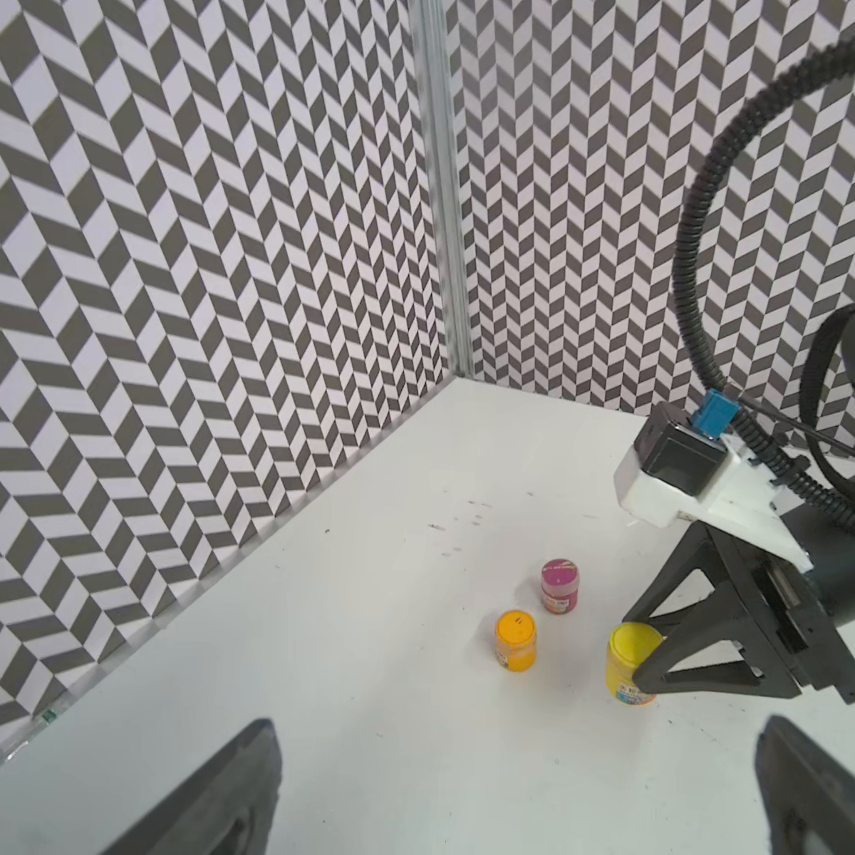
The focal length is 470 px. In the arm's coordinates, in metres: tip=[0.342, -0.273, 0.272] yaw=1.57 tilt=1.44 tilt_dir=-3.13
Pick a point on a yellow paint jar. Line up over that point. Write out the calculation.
Yellow paint jar: at (622, 674)
Going straight down, the gripper lands: below the picture
Offset right in the picture ~ 0.062 m
Offset up in the picture ~ 0.121 m
Picture right, in the arm's axes = (cos(yaw), sin(yaw)) = (cos(1.57), sin(1.57)) = (0.001, 1.000)
Picture up, in the arm's axes = (-sin(yaw), cos(yaw)) = (-1.000, 0.001)
Move = offset right * picture right + offset up * picture up = 0.062 * (0.001, 1.000) + 0.121 * (-1.000, 0.001) = (-0.121, 0.062) m
Target = tip + move = (0.342, -0.273) + (-0.121, 0.062) = (0.221, -0.211) m
Length of the move = sqrt((-0.121)**2 + 0.062**2) = 0.136 m
Lined up to begin with (within 0.02 m)? 0.136 >= 0.02, so no
